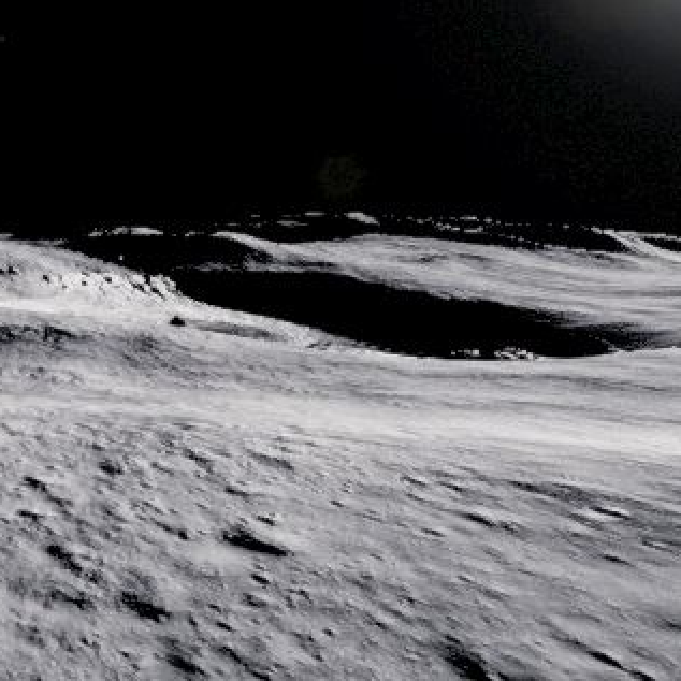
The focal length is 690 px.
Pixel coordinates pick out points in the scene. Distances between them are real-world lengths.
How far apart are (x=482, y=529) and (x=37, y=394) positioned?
103 feet

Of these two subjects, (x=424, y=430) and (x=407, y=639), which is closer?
(x=407, y=639)

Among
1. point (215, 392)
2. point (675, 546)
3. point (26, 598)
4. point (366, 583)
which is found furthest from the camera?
point (215, 392)

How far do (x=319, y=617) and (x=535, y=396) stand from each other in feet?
135

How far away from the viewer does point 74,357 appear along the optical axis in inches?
2179

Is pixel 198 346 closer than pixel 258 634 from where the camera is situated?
No

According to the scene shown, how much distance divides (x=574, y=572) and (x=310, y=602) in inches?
210

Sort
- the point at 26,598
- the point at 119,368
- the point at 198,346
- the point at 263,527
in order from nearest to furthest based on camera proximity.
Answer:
the point at 26,598
the point at 263,527
the point at 119,368
the point at 198,346

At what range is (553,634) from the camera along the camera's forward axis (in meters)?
12.0

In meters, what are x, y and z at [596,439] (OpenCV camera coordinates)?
(10.35, 4.00, 31.65)

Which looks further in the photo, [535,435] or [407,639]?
[535,435]

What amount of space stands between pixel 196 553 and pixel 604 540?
8724mm

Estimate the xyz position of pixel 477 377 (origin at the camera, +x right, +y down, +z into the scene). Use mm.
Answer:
(10496, 2760, 58441)

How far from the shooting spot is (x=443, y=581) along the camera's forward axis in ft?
43.5

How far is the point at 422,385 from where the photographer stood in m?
52.8

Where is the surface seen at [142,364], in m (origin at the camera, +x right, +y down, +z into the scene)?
(-16.56, 2.03, 55.58)

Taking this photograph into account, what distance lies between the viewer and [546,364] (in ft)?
228

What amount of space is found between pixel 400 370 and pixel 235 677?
50.4 meters

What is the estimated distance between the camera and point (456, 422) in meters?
35.1

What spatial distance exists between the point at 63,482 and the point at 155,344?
162 ft

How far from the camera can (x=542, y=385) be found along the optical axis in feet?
183

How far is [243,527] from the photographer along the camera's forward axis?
14.6 m

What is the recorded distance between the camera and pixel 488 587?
13222mm
